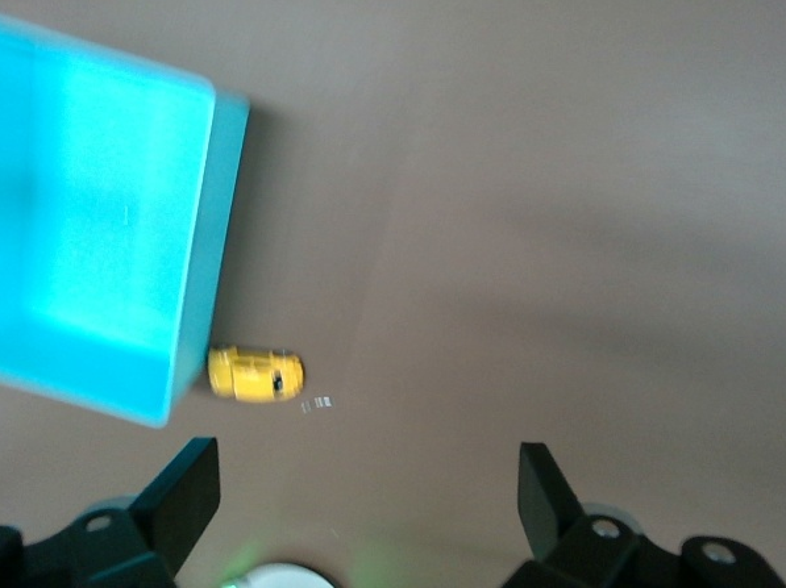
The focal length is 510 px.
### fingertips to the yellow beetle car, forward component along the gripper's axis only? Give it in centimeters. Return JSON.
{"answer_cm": 38.1}

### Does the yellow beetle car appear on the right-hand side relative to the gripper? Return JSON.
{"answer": false}

